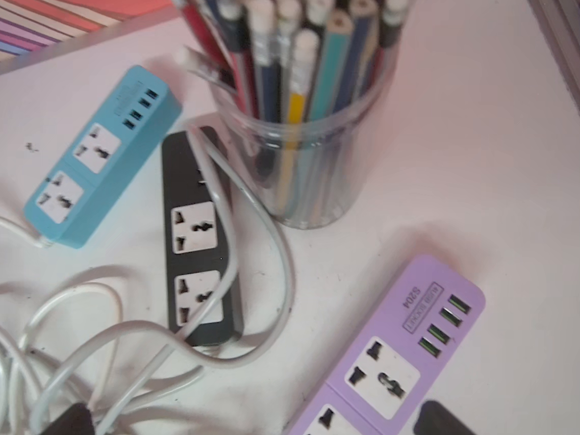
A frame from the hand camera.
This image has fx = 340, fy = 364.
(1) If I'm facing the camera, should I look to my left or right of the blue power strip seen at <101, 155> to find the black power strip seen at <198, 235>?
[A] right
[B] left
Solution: B
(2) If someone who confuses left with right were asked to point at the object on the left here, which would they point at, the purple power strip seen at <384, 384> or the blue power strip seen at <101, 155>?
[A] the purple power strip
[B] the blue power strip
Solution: A
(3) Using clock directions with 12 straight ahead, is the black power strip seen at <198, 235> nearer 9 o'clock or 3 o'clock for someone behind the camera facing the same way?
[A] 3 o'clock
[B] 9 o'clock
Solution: B
